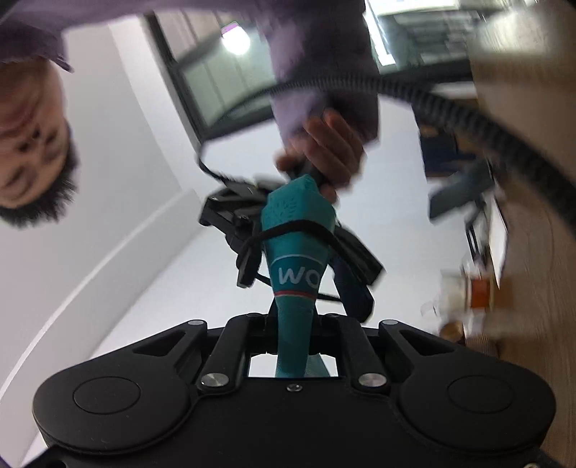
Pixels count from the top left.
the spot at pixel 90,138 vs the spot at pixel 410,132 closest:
the spot at pixel 410,132
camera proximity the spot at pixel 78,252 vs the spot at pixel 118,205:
the spot at pixel 78,252
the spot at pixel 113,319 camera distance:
139 centimetres
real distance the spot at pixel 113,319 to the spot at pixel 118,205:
81 centimetres
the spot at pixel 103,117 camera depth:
147 centimetres
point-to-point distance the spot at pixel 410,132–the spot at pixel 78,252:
206 centimetres
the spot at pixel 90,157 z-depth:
142 centimetres
